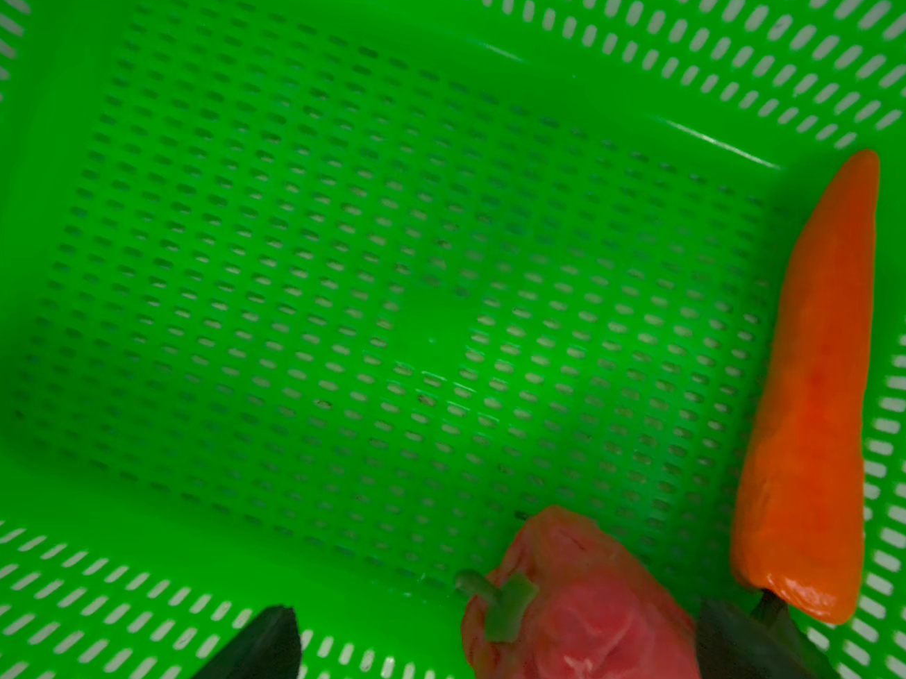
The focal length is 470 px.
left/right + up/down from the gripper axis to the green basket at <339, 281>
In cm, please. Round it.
5cm left, 3cm up
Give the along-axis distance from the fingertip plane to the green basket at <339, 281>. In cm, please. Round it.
11cm
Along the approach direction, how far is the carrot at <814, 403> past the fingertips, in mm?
67mm
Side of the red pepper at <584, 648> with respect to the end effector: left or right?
right
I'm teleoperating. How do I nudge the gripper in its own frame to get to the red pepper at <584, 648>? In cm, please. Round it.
2cm right, 3cm down, 1cm forward
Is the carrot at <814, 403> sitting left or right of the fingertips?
right
